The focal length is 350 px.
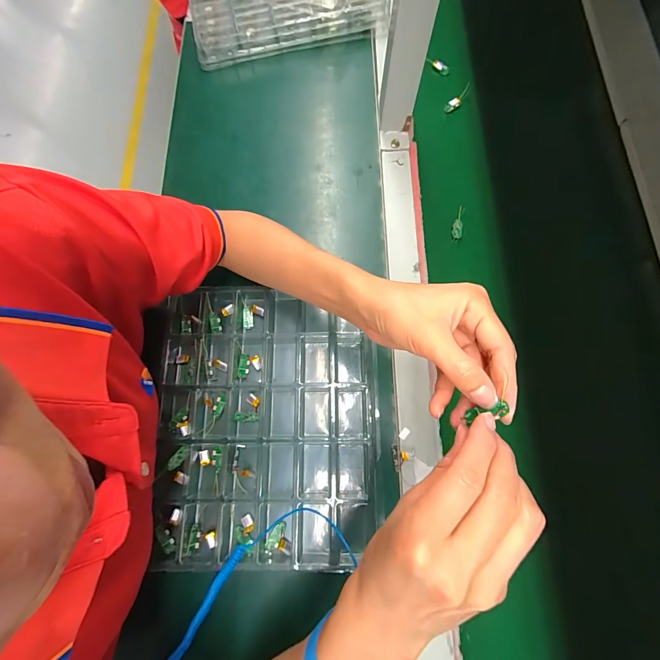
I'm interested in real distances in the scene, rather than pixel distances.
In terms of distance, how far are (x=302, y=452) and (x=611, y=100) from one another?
74.5cm

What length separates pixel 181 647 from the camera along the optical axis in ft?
1.070

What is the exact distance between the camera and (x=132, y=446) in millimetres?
245

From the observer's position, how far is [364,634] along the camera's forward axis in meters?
0.203

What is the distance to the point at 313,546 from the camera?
14.14 inches

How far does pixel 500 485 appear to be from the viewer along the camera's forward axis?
18.0 centimetres

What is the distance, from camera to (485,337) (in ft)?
0.751

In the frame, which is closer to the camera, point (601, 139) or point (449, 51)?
point (449, 51)

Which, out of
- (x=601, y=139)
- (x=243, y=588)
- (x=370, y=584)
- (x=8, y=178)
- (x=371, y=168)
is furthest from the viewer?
(x=601, y=139)

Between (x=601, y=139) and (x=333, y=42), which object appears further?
(x=601, y=139)

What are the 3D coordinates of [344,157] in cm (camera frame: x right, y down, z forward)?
(2.0, -23.7, 48.4)

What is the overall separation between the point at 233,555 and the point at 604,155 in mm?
870

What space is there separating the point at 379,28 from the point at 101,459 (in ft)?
2.144

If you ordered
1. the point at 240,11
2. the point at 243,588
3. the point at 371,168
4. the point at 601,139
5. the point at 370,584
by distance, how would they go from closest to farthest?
the point at 370,584
the point at 243,588
the point at 371,168
the point at 240,11
the point at 601,139

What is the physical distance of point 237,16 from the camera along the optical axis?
1.729ft

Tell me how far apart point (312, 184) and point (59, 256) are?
1.045 feet

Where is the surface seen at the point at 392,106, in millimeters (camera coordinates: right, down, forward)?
(81, -291, 458)

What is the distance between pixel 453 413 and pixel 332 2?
1.926 feet

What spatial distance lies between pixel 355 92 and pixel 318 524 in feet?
1.895

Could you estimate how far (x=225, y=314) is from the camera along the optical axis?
424 millimetres

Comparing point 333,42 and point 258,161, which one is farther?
point 333,42

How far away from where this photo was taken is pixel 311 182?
0.470 metres

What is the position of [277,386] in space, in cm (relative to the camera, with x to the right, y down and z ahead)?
(-6.0, 6.4, 40.1)
